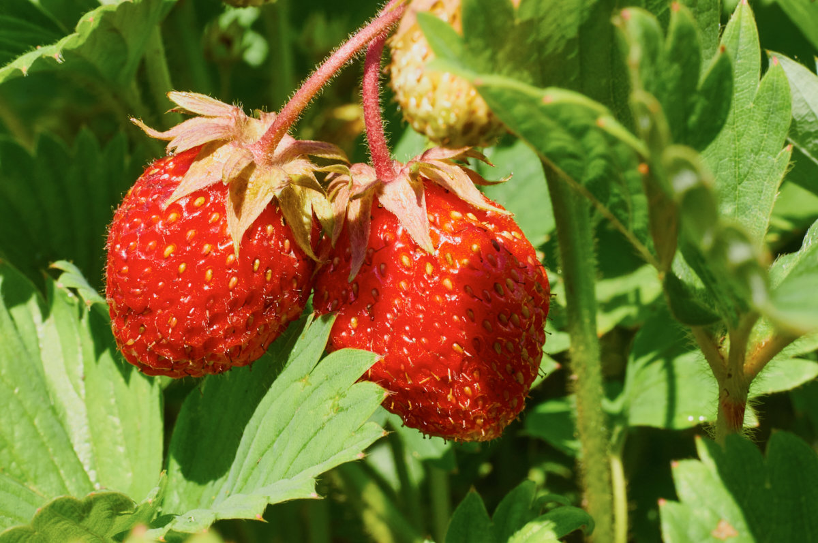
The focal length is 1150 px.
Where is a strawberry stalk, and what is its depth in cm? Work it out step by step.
Location: (373, 112)
Opposite edges: (372, 40), (382, 180)
Size in the image = √((382 − 372)² + (180 − 40)²) = 140 px
Real size ≈ 1.5 cm
Distance from the camera = focal length × real size / size in the image = 1150 × 1.5 / 140 = 12.3 cm
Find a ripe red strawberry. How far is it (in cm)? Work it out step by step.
Location: (443, 315)
Opposite edges: (380, 192), (502, 428)
Size in the image = √((502 − 380)² + (428 − 192)²) = 266 px
Real size ≈ 2.8 cm
Distance from the camera = focal length × real size / size in the image = 1150 × 2.8 / 266 = 12.1 cm
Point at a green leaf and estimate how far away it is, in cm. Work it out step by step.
Location: (269, 430)
Opposite edges: (151, 533), (373, 355)
Size in the image = √((373 − 151)² + (533 − 355)²) = 285 px
Real size ≈ 3.0 cm
Distance from the camera = focal length × real size / size in the image = 1150 × 3.0 / 285 = 12.1 cm
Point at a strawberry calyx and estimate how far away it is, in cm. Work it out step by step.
Location: (249, 165)
Opposite edges: (131, 119), (332, 217)
Size in the image = √((332 − 131)² + (217 − 119)²) = 224 px
Real size ≈ 2.4 cm
Distance from the camera = focal length × real size / size in the image = 1150 × 2.4 / 224 = 12.3 cm
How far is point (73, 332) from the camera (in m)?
0.144
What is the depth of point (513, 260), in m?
0.122
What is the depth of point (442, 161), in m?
0.124
